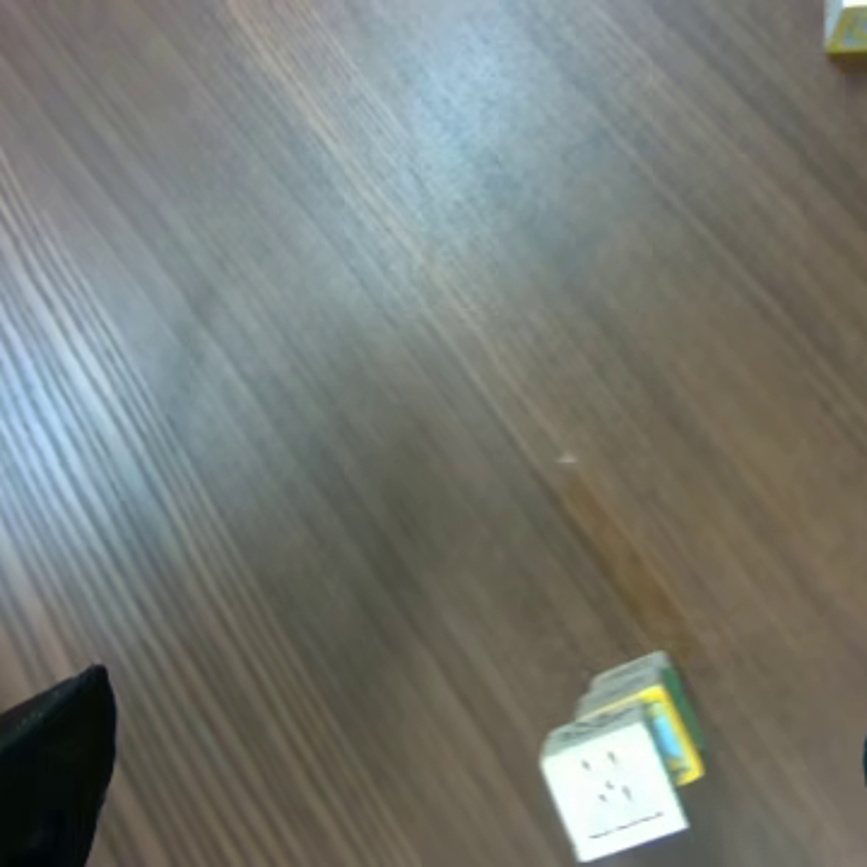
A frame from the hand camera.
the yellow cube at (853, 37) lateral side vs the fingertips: Right.
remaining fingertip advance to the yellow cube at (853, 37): 256 mm.
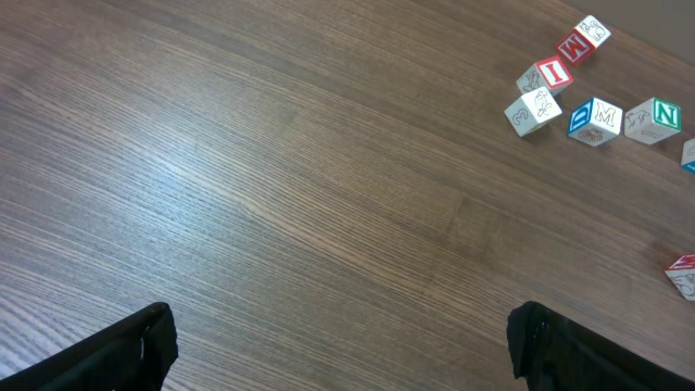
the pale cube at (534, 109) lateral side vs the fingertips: Right.
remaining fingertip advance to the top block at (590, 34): 315 mm.
